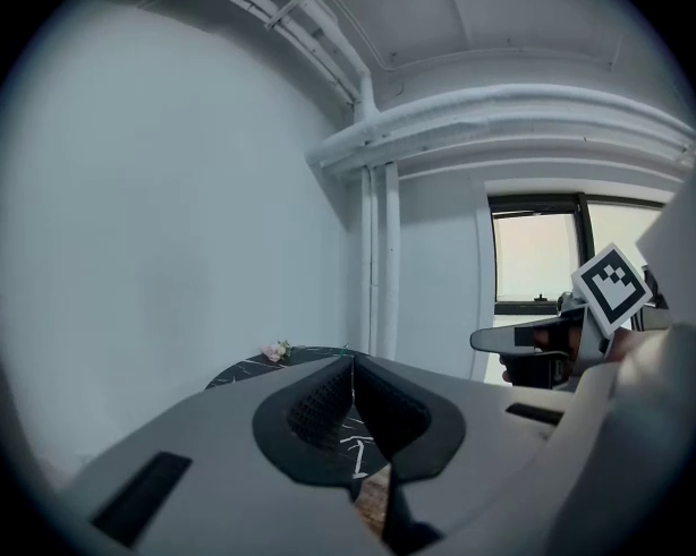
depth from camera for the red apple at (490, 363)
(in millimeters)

I don't see a red apple.

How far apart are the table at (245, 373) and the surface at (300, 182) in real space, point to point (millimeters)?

1229 millimeters.

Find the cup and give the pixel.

I can't tell, because I don't see any cup.

